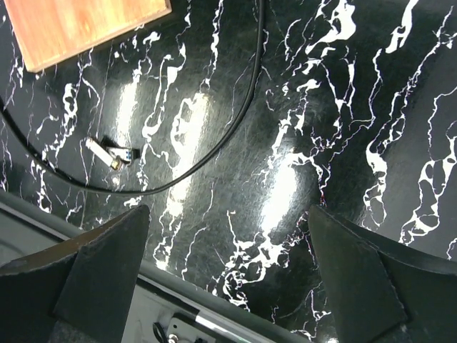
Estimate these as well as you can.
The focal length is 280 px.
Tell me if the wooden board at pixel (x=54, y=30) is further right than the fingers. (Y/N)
N.
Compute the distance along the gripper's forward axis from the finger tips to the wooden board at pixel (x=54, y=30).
Roughly 283mm.
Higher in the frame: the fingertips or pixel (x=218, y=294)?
The fingertips.
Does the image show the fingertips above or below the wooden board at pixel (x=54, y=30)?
Below.
